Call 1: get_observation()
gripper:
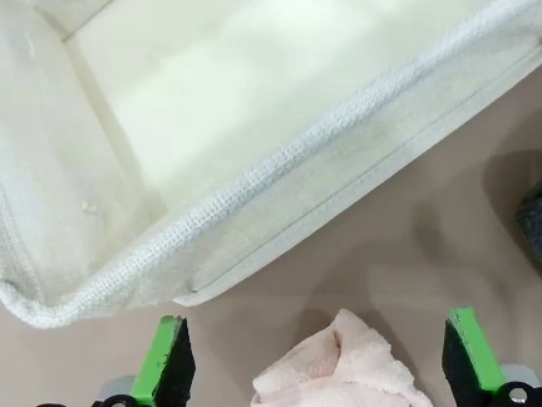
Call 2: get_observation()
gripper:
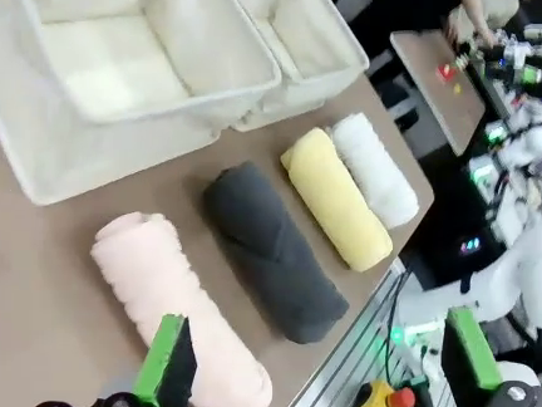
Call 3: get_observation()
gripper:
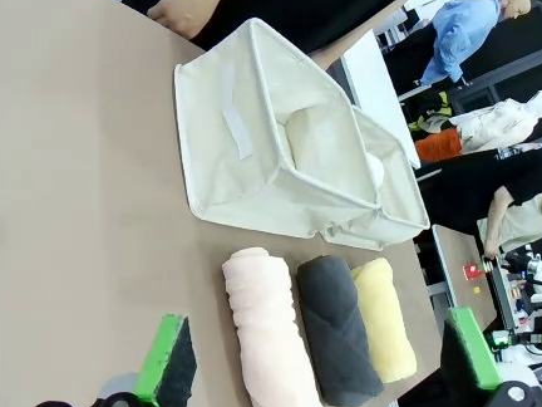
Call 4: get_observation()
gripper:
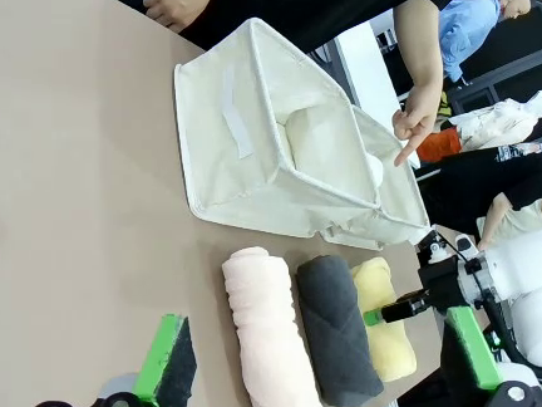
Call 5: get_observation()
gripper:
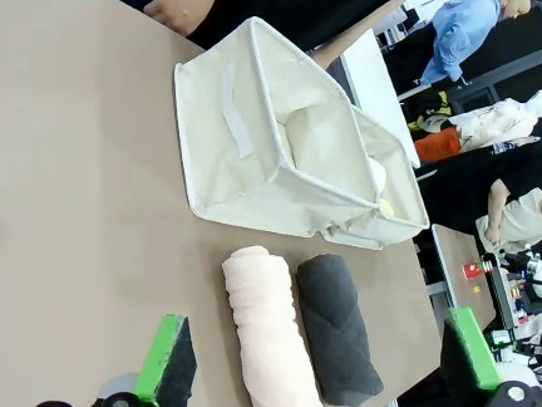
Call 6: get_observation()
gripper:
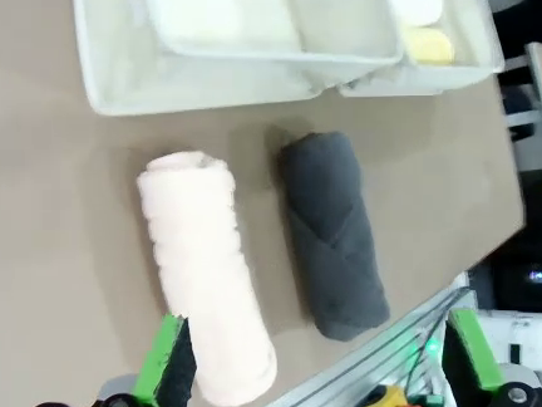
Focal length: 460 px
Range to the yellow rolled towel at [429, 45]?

That's 60.0 centimeters.

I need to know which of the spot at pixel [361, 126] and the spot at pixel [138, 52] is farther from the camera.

The spot at pixel [361, 126], by depth.

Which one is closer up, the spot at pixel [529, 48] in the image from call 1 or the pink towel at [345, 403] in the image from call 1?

The pink towel at [345, 403] in the image from call 1 is nearer.

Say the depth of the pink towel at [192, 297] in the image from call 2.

Roughly 38.4 centimeters.

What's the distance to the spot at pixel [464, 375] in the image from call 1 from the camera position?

10.6 centimeters or so.

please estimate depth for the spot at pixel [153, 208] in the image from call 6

Roughly 34.7 centimeters.

